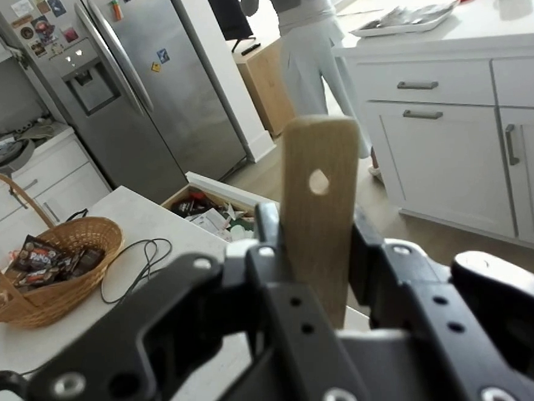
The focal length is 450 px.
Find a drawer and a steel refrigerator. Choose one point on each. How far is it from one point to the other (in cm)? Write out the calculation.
Drawer: at (446, 81), depth ≈ 146.5 cm
Steel refrigerator: at (112, 58), depth ≈ 249.6 cm
Difference across the image ≈ 140.6 cm
Depth difference = 249.6 − 146.5 = 103.1 cm
Distance = √(difference across the image² + depth difference²) = √(140.6² + 103.1²) = 174.4 cm
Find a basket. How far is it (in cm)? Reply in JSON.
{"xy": [34, 308], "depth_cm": 94.7}
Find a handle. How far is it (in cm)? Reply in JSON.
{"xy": [514, 160], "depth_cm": 145.4}
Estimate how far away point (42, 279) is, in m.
1.08
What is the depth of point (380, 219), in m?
2.19
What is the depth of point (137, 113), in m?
2.68
